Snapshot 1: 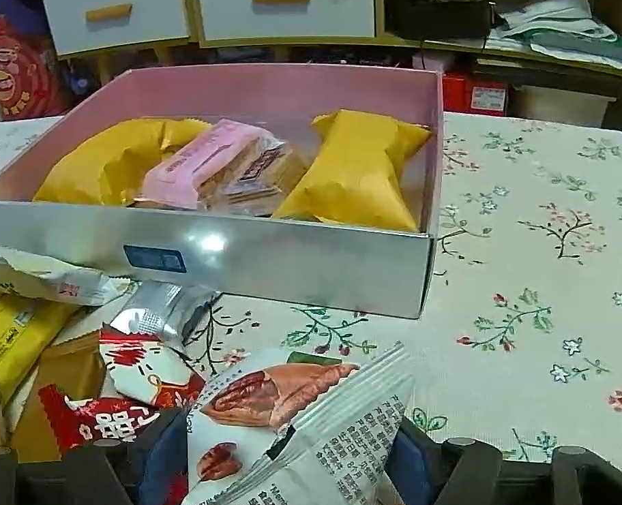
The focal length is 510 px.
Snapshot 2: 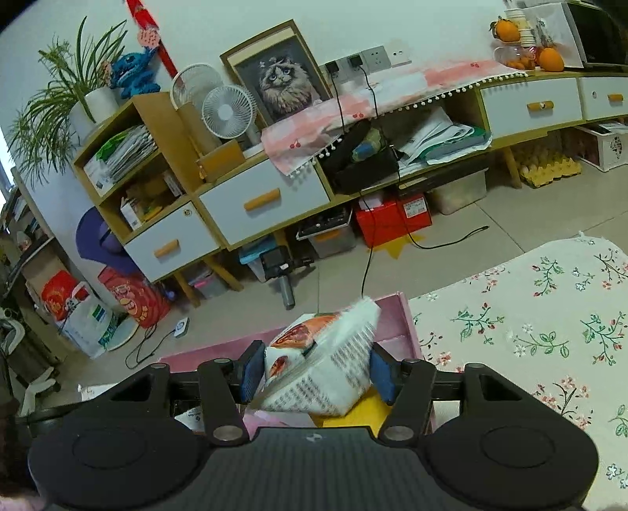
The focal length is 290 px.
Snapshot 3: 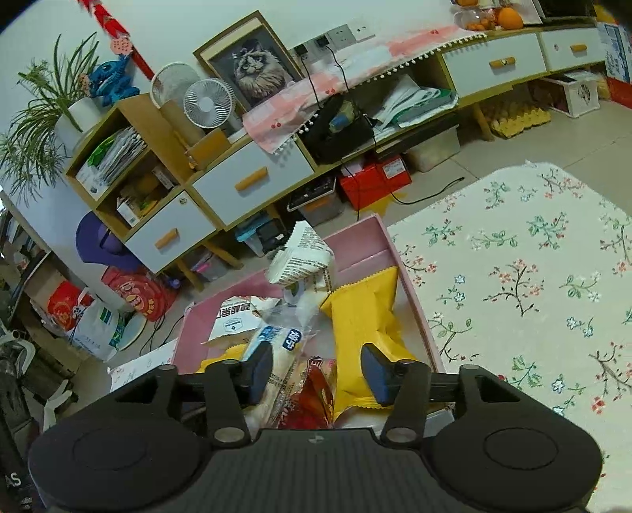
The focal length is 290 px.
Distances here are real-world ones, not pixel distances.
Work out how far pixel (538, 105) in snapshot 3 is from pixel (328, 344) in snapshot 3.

A string stretched from pixel (538, 105) in snapshot 3 to pixel (328, 344) in snapshot 3 would measure 1349 mm.

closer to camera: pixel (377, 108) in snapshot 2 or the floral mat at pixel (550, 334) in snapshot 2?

Looking at pixel (377, 108) in snapshot 2 and the floral mat at pixel (550, 334) in snapshot 2, what sits nearer the lens is the floral mat at pixel (550, 334) in snapshot 2.

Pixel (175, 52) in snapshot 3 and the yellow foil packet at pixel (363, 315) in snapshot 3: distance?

The distance separating pixel (175, 52) in snapshot 3 and the yellow foil packet at pixel (363, 315) in snapshot 3 is roughly 1184 mm.

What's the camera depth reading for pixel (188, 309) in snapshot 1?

The z-distance from the camera to pixel (188, 309) in snapshot 1 is 213 mm.

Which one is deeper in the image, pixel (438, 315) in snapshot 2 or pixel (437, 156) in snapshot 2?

For pixel (437, 156) in snapshot 2 versus pixel (438, 315) in snapshot 2, the deeper object is pixel (437, 156) in snapshot 2.

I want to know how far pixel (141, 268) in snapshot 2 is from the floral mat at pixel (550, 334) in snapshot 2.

The distance from pixel (141, 268) in snapshot 2 to the floral mat at pixel (550, 334) in snapshot 2 is 1165 mm.

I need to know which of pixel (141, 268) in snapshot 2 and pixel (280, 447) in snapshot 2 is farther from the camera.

Of the pair pixel (141, 268) in snapshot 2 and pixel (280, 447) in snapshot 2, the one farther out is pixel (141, 268) in snapshot 2.

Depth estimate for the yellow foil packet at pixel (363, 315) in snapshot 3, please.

Along the camera's viewing axis, the yellow foil packet at pixel (363, 315) in snapshot 3 is 192 mm out.

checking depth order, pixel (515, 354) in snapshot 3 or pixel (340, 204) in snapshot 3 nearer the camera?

The nearer to the camera, of pixel (515, 354) in snapshot 3 and pixel (340, 204) in snapshot 3, is pixel (515, 354) in snapshot 3.

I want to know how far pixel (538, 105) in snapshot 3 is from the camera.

The z-distance from the camera to pixel (538, 105) in snapshot 3 is 811 mm.

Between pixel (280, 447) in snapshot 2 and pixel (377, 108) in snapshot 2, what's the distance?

Measured in 3D, the distance from pixel (280, 447) in snapshot 2 to pixel (377, 108) in snapshot 2 is 812 mm.

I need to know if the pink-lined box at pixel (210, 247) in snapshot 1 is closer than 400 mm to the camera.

yes

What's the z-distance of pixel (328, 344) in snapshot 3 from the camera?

The estimated depth of pixel (328, 344) in snapshot 3 from the camera is 228 mm.

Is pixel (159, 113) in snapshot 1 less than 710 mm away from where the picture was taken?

yes

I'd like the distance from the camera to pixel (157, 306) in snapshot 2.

Measured from the camera, pixel (157, 306) in snapshot 2 is 1184 mm away.

